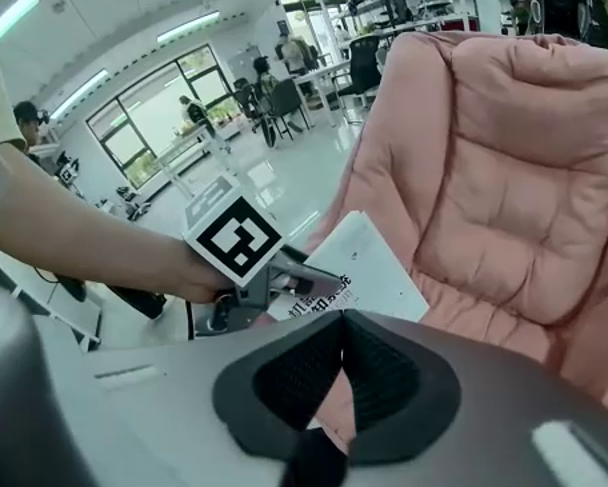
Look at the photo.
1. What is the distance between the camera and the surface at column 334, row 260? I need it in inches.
I'd say 10.6 inches.
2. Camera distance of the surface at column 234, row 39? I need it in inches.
Depth: 130.0 inches.
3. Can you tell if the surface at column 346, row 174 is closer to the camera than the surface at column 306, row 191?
Yes
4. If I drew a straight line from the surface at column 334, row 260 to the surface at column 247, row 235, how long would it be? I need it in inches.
Best guess: 5.2 inches.
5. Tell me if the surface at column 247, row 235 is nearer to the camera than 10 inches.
Yes
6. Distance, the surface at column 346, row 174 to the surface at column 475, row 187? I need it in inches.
Around 10.0 inches.
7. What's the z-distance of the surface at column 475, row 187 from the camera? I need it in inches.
About 11.1 inches from the camera.
